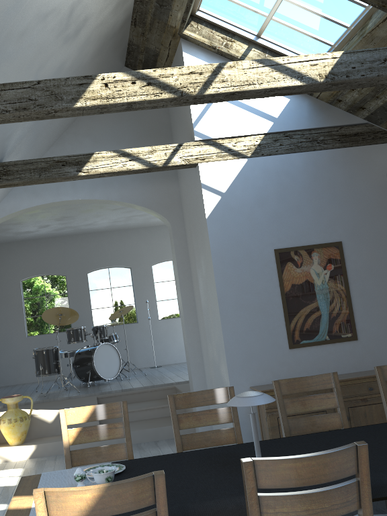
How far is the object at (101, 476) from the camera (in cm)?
297.2
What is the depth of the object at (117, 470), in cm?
324.0
